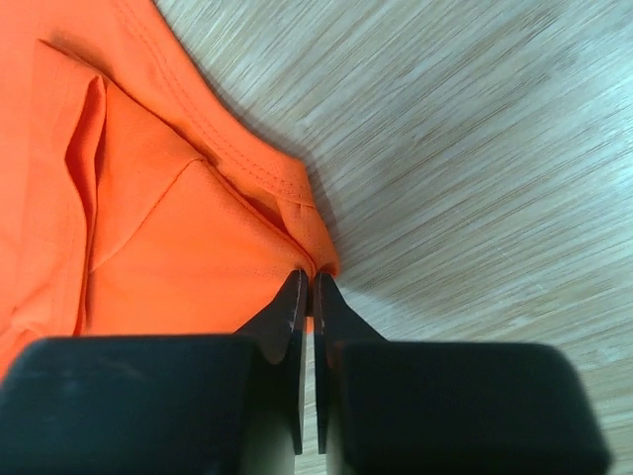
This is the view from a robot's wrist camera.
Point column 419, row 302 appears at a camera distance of 141 mm.
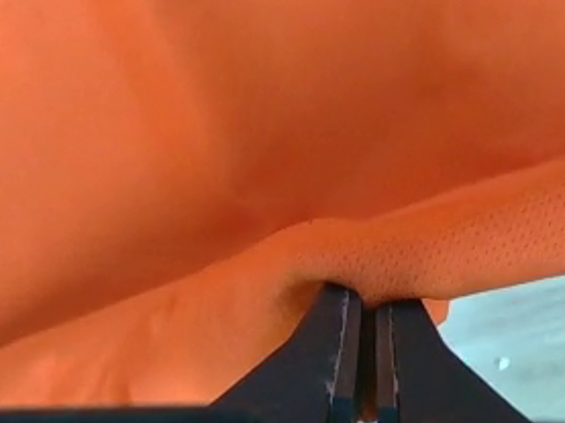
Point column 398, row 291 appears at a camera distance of 135 mm.
